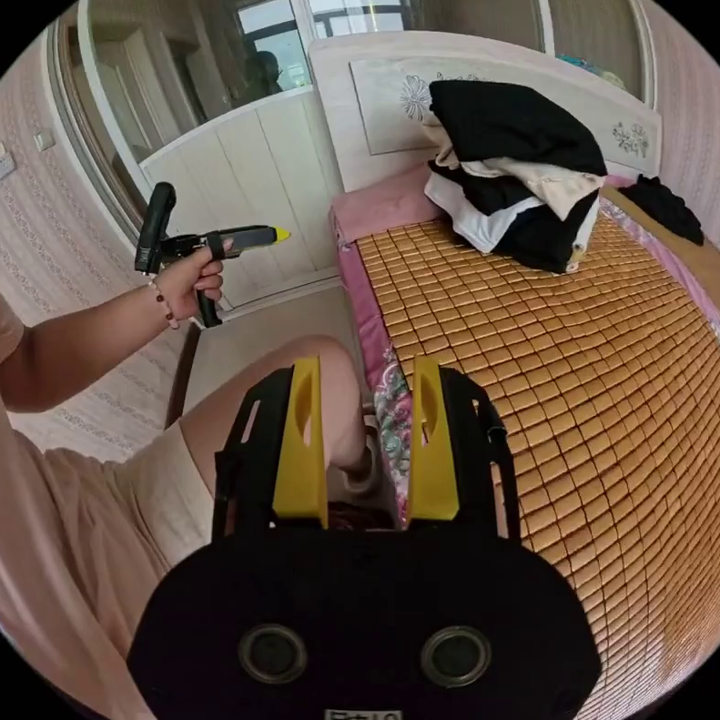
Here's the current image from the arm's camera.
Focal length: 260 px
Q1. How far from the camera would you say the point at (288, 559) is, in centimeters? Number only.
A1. 4.4

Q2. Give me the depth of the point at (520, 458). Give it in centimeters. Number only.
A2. 26.7

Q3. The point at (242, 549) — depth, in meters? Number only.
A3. 0.045

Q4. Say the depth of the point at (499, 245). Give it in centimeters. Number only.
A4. 46.9

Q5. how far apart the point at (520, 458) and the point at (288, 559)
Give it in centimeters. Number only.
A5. 32.0

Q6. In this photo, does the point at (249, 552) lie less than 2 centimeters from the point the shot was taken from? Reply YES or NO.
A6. NO

